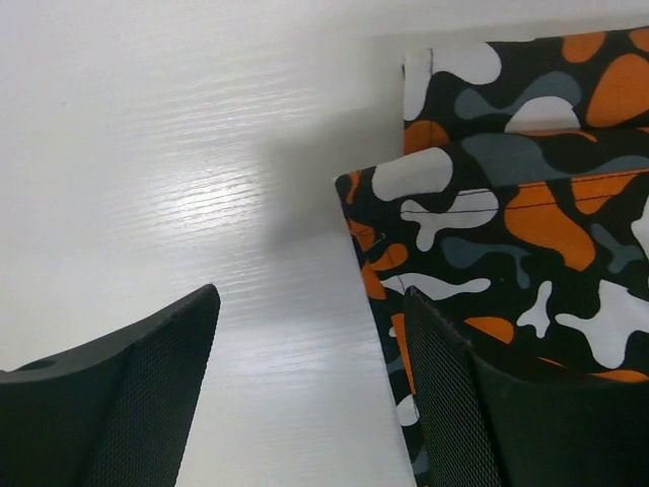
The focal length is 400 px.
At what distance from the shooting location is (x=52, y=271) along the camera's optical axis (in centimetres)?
19.9

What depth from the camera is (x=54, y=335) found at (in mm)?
209

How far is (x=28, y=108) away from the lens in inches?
7.03

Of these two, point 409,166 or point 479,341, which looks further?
point 409,166

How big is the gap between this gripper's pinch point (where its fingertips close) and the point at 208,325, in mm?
37

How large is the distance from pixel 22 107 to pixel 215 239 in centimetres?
10.4

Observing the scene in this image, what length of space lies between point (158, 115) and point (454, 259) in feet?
0.472

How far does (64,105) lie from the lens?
17.7 cm

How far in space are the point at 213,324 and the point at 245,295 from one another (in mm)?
60

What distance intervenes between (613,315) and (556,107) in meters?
0.090

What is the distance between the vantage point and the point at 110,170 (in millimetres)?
184

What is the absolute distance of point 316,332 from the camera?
0.199m

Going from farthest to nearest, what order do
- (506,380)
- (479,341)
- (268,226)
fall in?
(268,226) > (479,341) > (506,380)

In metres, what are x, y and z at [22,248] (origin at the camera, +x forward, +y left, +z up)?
(0.197, 0.149, -0.002)

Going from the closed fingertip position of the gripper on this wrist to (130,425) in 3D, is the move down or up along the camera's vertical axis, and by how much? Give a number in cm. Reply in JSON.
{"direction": "down", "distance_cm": 2.0}

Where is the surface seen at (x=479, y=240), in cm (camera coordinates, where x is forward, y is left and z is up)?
(16.4, -6.5, 0.2)

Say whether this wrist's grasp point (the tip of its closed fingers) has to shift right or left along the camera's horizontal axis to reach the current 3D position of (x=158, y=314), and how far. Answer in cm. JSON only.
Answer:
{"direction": "left", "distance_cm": 3.9}

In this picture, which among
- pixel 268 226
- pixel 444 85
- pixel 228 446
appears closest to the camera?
pixel 444 85

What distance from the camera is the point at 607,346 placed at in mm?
168

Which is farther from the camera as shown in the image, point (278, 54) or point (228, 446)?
point (228, 446)

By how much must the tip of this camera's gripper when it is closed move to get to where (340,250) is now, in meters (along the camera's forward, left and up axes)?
(0.038, -0.014, 0.014)

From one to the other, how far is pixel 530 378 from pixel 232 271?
151 mm

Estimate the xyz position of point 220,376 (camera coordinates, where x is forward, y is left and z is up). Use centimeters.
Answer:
(20.9, 5.4, -6.9)

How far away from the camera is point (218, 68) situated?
0.170m

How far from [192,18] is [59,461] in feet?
0.543

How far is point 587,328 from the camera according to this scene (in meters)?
0.168

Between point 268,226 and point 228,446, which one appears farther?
point 228,446
